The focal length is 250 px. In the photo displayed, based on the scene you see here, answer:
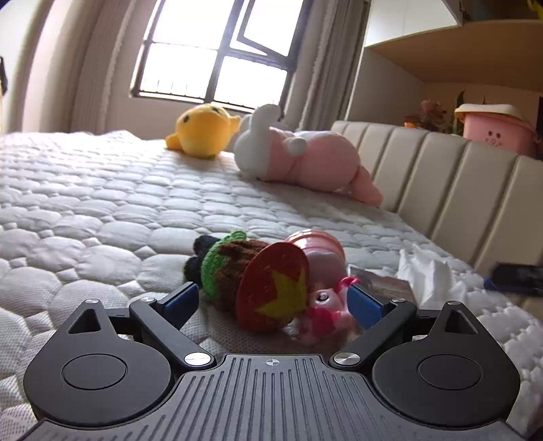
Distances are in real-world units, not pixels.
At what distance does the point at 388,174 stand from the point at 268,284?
2.831 ft

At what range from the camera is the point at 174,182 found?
547 mm

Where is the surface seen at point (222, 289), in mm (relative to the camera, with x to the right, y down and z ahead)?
(-39, 51, 191)

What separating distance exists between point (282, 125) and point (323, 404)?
221.8cm

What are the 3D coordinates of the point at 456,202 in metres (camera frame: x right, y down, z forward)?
(0.523, -0.062, 0.581)

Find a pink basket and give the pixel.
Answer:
(495, 131)

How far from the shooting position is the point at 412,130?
790mm

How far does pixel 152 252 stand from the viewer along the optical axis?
269 mm

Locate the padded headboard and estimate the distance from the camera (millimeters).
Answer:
[441,176], 642 millimeters

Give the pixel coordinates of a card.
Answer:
(387, 285)

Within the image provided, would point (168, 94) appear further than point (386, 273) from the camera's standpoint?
Yes

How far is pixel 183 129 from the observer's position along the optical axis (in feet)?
2.697

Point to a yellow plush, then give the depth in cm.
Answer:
(204, 131), 81.6 cm

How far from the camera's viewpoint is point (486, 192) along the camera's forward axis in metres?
0.487

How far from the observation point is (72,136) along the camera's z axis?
0.862m

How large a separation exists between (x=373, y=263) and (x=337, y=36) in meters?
2.182

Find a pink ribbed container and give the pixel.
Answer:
(319, 246)

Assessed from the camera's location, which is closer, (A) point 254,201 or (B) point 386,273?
(B) point 386,273

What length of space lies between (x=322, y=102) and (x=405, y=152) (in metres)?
1.325

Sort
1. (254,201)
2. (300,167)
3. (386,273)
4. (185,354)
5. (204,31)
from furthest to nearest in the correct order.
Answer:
(204,31) → (300,167) → (254,201) → (386,273) → (185,354)

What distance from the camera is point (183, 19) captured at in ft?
5.126

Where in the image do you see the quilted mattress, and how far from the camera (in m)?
(102, 210), 0.325 m

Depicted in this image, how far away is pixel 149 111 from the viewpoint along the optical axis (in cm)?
174.5
